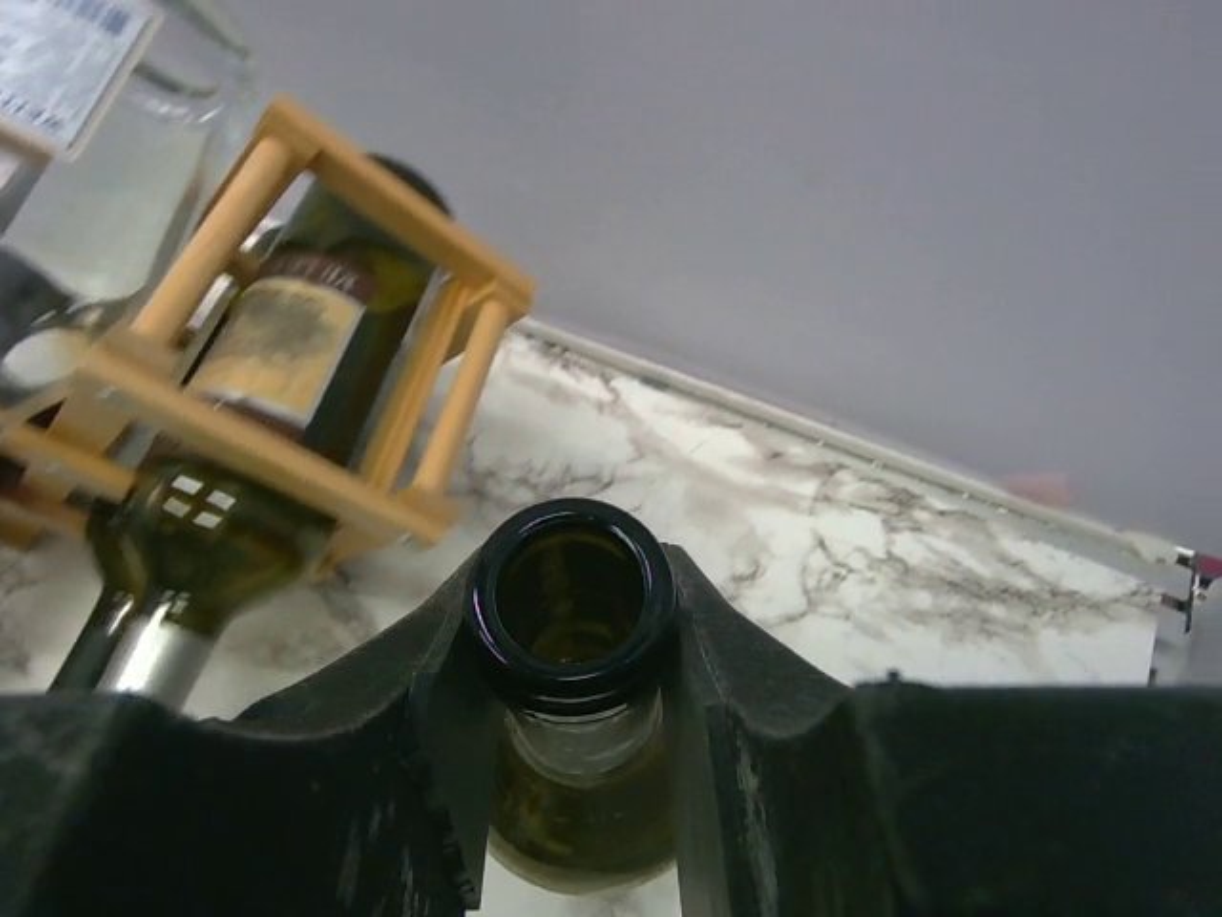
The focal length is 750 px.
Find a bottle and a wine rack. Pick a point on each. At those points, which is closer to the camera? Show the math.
Bottle: pixel (569, 610), depth: about 13.9 cm
Wine rack: pixel (125, 383), depth: about 22.2 cm
Comparison: 13.9 < 22.2
Closer: bottle
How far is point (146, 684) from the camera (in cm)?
25.2
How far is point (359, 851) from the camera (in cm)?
6.5
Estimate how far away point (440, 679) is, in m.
0.09
